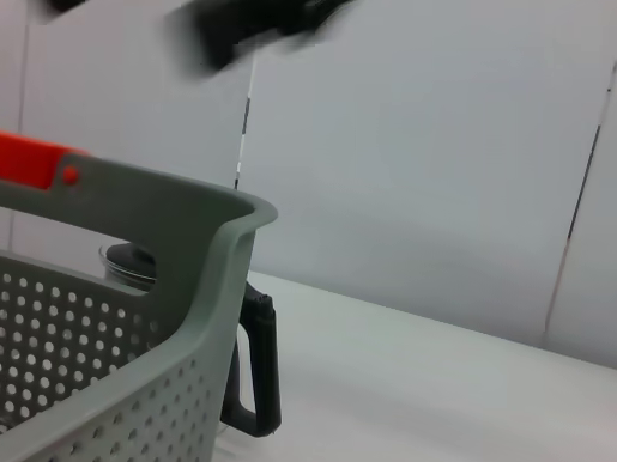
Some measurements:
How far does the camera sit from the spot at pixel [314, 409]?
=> About 567 millimetres
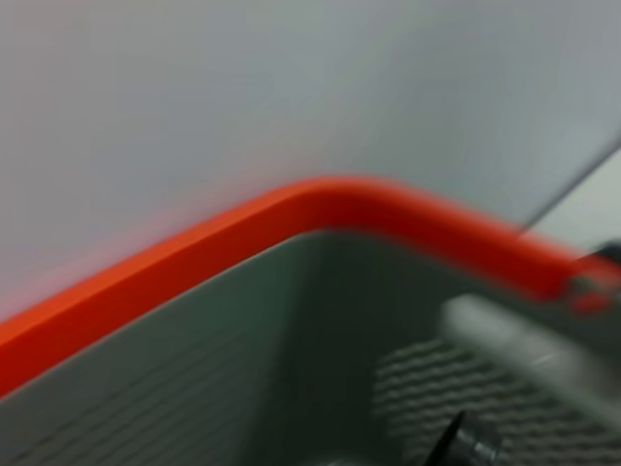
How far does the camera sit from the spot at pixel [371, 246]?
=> About 337 millimetres
